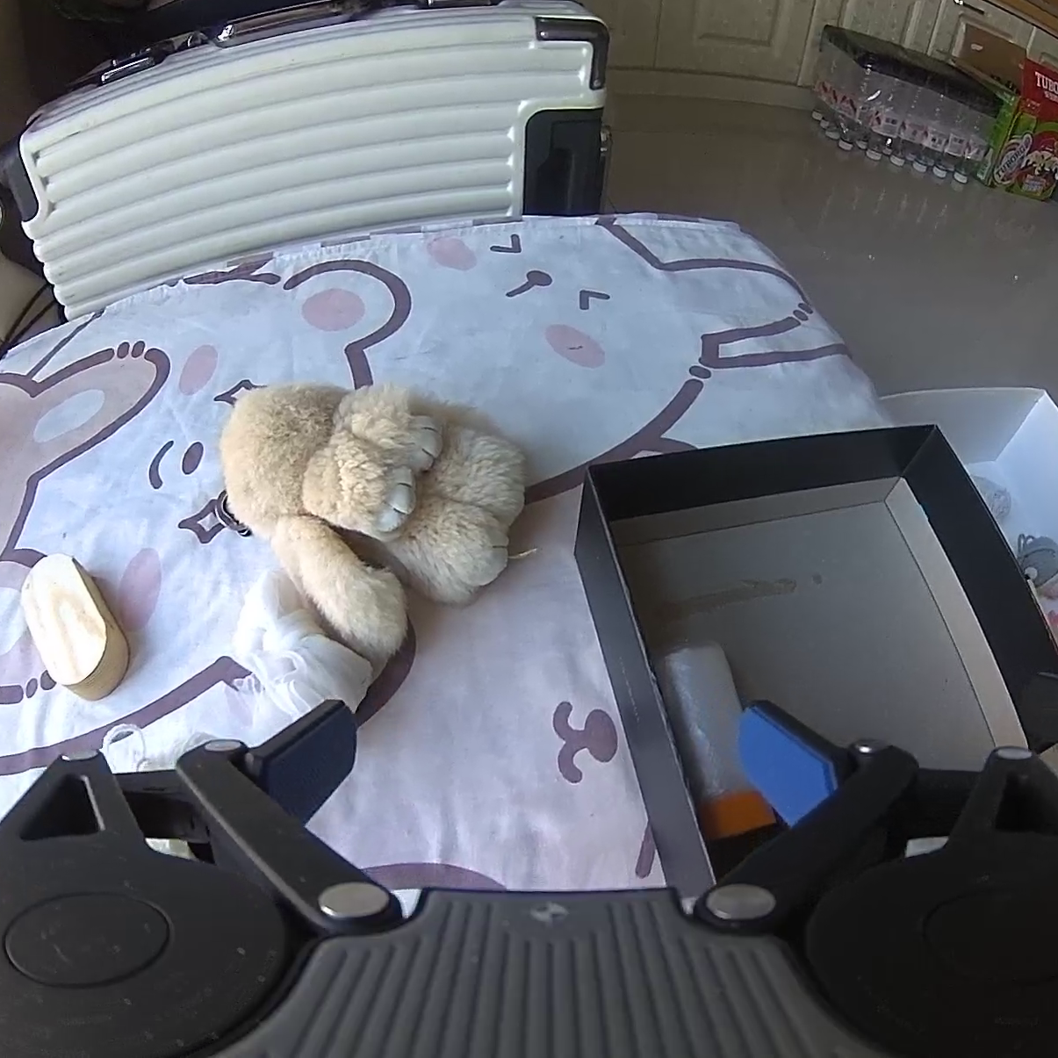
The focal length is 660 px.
Q: Take the cream ribbed suitcase at 263,133 as the reference point: in the frame, is the beige plush toy up or down from it?
A: down
Q: Does the beige plush toy span more than 170 millimeters in width?
A: no
Q: Is it left or right that the beige plush toy needs to move in order to be horizontally centred in the image?
A: right
Q: If we moved the cream ribbed suitcase at 263,133 instead of the camera, which way sideways would it need to go to be horizontally centred in the photo?
A: right
